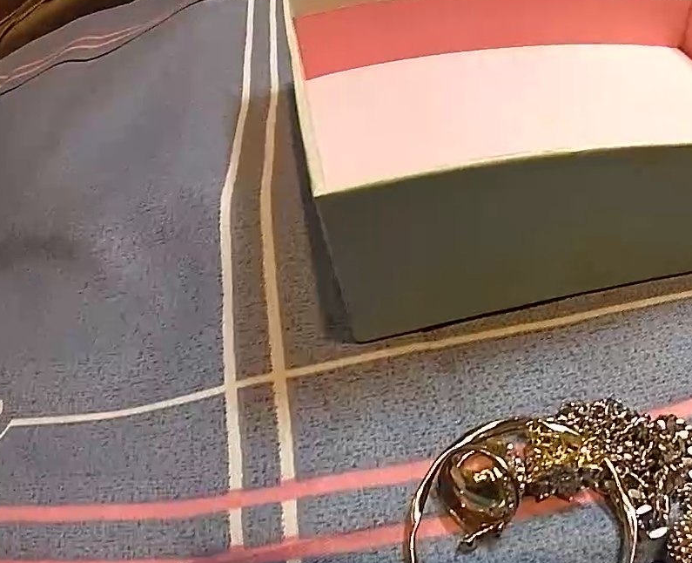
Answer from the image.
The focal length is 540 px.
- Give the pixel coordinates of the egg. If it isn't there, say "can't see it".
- can't see it
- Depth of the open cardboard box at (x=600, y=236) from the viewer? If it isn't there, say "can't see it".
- About 4.6 inches.
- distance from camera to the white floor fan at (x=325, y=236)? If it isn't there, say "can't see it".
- can't see it
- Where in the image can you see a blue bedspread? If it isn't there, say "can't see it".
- (x=77, y=315)
